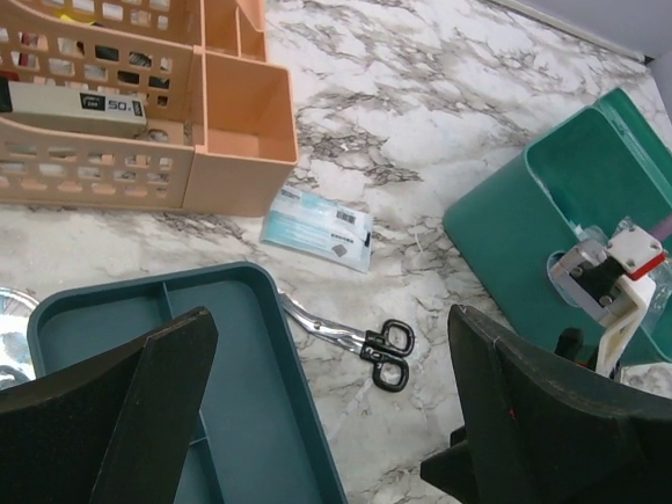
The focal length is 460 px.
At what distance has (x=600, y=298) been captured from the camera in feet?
0.721

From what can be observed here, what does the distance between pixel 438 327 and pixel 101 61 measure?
342 mm

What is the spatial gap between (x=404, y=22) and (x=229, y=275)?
0.409m

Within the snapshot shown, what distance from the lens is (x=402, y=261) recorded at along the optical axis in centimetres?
43.2

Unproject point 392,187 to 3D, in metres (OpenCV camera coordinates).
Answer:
(0.057, -0.065, 0.459)

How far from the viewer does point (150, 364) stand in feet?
0.332

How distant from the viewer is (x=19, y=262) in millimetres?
307

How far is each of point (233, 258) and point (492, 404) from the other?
28.9 centimetres

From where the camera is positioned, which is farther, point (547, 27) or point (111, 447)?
point (547, 27)

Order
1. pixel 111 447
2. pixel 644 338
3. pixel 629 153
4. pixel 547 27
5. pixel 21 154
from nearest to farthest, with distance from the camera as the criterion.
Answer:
pixel 111 447 → pixel 21 154 → pixel 644 338 → pixel 629 153 → pixel 547 27

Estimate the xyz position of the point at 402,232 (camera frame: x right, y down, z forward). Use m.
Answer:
(0.065, -0.019, 0.444)

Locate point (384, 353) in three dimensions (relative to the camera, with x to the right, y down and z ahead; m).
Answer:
(0.041, 0.087, 0.384)

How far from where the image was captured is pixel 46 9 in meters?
0.361

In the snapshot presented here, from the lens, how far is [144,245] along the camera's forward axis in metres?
0.343

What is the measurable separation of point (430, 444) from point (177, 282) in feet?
0.797

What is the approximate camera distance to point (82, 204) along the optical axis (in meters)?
0.330

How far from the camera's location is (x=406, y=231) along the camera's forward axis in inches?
17.59

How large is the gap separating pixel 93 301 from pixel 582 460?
299 millimetres

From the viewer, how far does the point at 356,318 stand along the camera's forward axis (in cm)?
39.1

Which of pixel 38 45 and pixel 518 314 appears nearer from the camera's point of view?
pixel 38 45

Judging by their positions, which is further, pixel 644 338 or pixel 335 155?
pixel 335 155

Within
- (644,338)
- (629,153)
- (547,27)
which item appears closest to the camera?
(644,338)

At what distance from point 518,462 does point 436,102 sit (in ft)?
1.647
